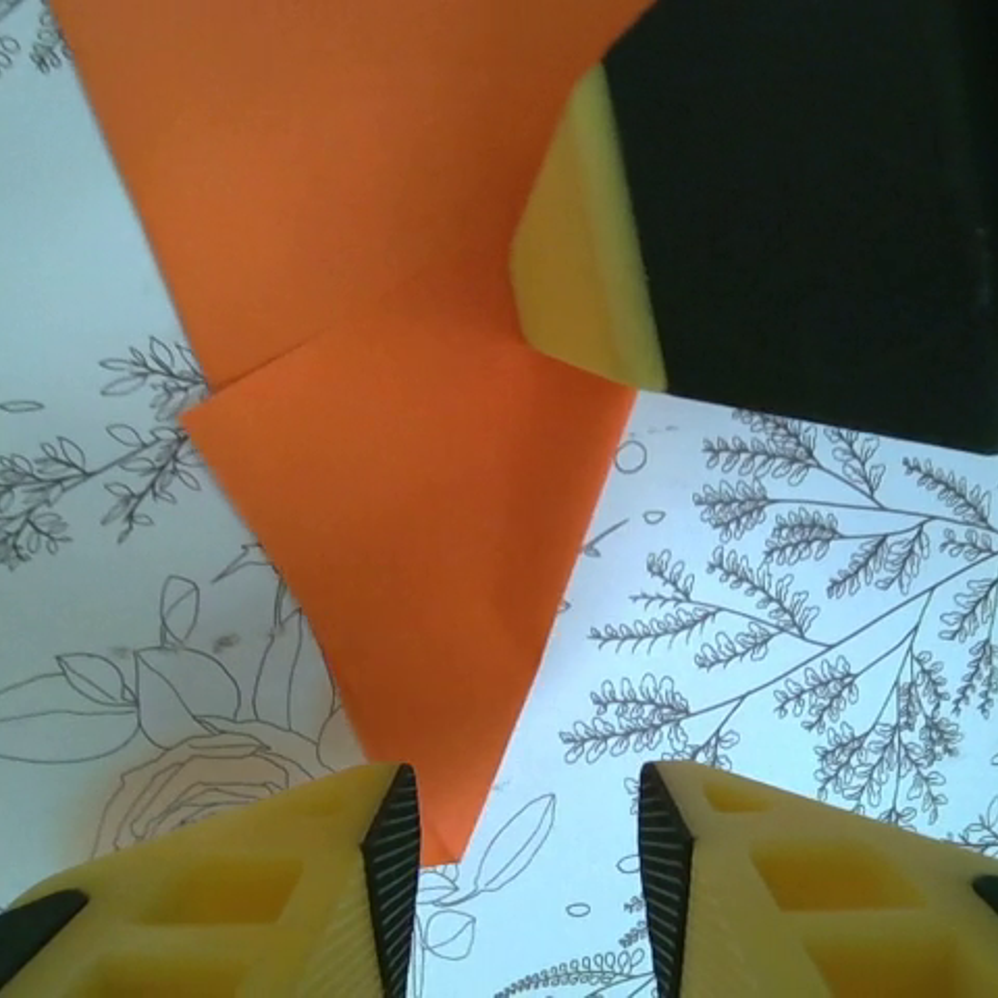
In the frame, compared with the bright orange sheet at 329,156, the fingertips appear lower.
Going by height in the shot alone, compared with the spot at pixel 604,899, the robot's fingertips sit higher.
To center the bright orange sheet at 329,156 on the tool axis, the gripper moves 1.3 inches to the left and 2.6 inches up.
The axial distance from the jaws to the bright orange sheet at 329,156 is 2.9 inches.
